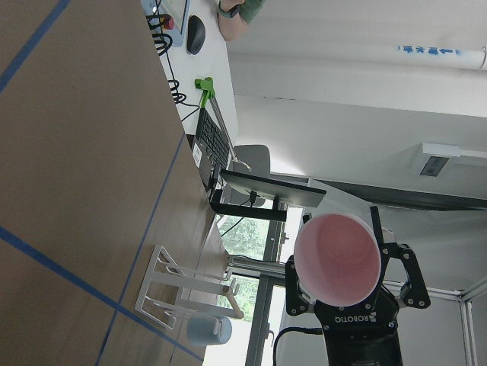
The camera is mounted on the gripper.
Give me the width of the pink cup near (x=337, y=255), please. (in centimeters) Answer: 8.7 cm
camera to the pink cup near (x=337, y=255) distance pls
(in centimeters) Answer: 41.2 cm
